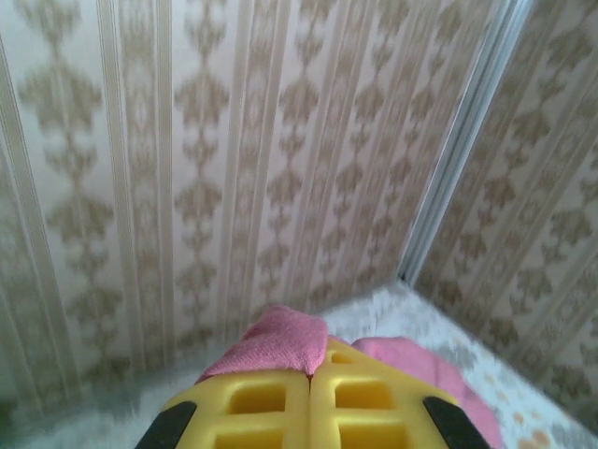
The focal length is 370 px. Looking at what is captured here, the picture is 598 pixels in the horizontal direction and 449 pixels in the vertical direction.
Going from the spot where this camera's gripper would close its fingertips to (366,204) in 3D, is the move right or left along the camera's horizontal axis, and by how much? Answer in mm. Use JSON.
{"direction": "right", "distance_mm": 127}

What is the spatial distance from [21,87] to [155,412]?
454mm

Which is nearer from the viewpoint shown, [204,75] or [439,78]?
[204,75]

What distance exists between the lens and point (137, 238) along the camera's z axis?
470 mm

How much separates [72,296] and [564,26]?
0.858 metres

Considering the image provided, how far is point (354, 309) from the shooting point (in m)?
0.798

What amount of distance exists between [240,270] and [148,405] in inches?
9.55

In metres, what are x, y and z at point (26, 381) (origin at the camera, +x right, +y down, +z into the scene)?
(-0.367, 0.208, 0.480)

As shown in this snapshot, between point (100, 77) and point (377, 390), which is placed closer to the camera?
point (377, 390)

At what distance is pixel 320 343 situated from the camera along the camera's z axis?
0.083 meters

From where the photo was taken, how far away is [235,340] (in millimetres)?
702

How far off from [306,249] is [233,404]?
2.035 ft

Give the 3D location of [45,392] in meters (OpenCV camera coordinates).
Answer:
(-0.361, 0.235, 0.506)

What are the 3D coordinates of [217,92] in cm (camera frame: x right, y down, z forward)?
(-10.1, -15.8, 43.2)

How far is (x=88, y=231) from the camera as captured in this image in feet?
1.402

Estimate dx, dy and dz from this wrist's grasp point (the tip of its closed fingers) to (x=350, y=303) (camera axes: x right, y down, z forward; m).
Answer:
(0.107, 0.141, 0.720)

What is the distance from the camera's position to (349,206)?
69.8 cm

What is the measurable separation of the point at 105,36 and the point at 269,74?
0.617 ft

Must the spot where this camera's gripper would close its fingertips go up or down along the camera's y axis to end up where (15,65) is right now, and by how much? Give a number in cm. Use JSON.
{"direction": "up", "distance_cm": 17.3}

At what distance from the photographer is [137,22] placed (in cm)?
35.1

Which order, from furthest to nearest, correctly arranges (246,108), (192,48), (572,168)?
(572,168) > (246,108) > (192,48)

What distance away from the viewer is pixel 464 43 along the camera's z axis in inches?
25.64

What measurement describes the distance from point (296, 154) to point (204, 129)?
156 millimetres

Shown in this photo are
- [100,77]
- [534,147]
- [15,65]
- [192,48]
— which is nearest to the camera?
[15,65]

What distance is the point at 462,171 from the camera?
2.628 ft

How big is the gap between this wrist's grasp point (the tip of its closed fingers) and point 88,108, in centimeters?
37.8

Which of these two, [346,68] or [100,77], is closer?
[100,77]
